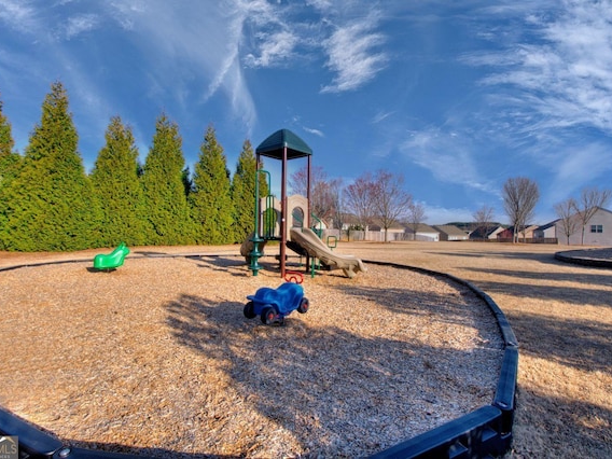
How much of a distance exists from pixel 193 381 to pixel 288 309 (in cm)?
186

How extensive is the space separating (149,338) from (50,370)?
1.00m

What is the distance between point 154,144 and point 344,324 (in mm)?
19481

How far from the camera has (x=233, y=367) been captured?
10.1 ft

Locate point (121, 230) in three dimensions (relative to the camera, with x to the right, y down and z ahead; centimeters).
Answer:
(-1026, 3, 1798)

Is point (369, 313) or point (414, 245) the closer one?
point (369, 313)

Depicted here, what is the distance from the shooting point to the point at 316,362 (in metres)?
3.22

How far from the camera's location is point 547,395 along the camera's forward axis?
2.71 m

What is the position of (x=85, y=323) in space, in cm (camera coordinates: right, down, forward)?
(-299, 128, 438)

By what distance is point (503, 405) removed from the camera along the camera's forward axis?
6.72 feet

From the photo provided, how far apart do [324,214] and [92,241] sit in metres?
27.0

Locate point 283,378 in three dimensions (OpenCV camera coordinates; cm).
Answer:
(-19, 129, 285)

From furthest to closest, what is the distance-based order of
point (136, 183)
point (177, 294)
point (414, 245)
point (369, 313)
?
point (414, 245), point (136, 183), point (177, 294), point (369, 313)

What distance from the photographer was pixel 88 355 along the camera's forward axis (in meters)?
3.36

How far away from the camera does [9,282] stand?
6.90 meters

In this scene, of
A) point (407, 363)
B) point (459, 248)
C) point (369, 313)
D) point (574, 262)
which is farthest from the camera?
point (459, 248)

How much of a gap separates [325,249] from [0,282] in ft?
23.6

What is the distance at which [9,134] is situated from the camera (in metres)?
14.7

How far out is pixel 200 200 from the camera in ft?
70.5

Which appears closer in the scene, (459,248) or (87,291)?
(87,291)

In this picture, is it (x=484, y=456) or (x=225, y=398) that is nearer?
(x=484, y=456)

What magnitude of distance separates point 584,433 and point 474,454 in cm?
106

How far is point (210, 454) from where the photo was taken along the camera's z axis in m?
1.85
